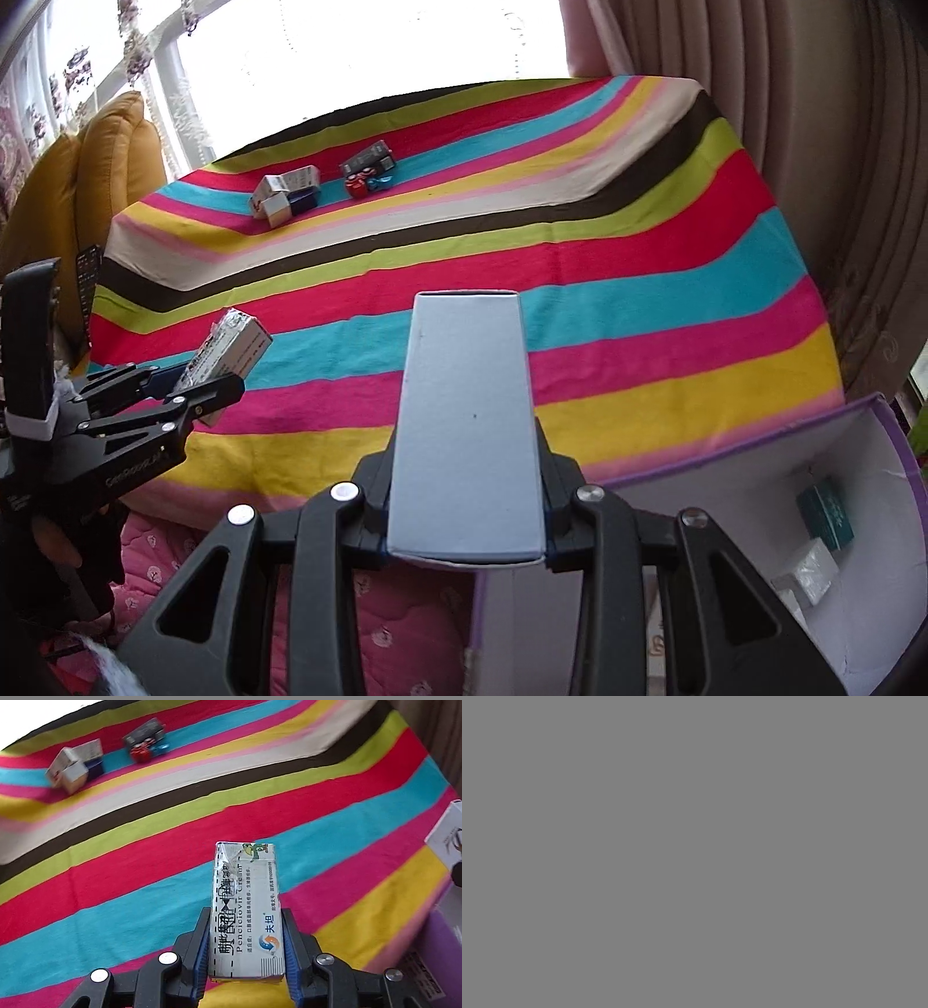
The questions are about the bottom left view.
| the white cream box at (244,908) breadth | 3 centimetres |
